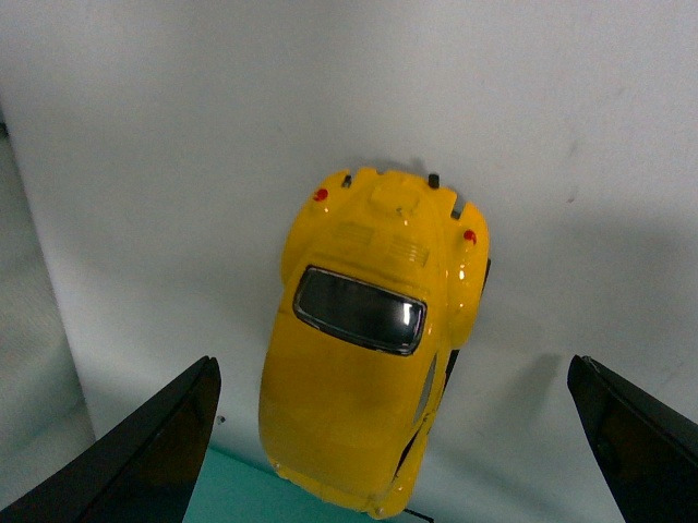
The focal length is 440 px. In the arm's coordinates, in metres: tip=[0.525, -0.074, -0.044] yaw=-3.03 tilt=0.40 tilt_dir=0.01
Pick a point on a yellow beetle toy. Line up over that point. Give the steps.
Yellow beetle toy: at (371, 338)
Where the gripper would land: (386, 359)
Offset right in the picture ~ 0.001 m
Offset up in the picture ~ 0.018 m
Picture right, in the arm's axes = (cos(yaw), sin(yaw)) = (cos(-3.03), sin(-3.03)) = (-0.994, -0.111)
Picture up, in the arm's axes = (-sin(yaw), cos(yaw)) = (0.111, -0.994)
Move = offset right * picture right + offset up * picture up = 0.001 * (-0.994, -0.111) + 0.018 * (0.111, -0.994) = (0.001, -0.018) m
New position = tip + move = (0.525, -0.074) + (0.001, -0.018) = (0.526, -0.092) m
Distance to move = sqrt(0.001**2 + (-0.018)**2) = 0.018 m
Lined up before moving (within 0.02 m)? 0.018 < 0.02, so yes
